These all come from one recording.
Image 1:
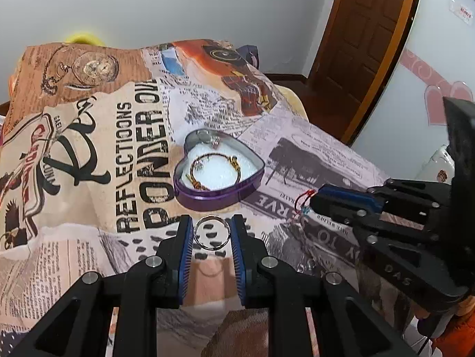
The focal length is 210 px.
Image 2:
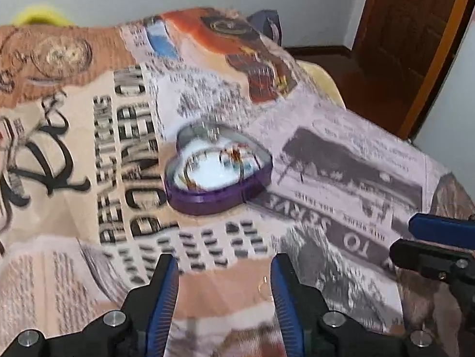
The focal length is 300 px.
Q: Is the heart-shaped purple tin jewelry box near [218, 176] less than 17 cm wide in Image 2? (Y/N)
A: Y
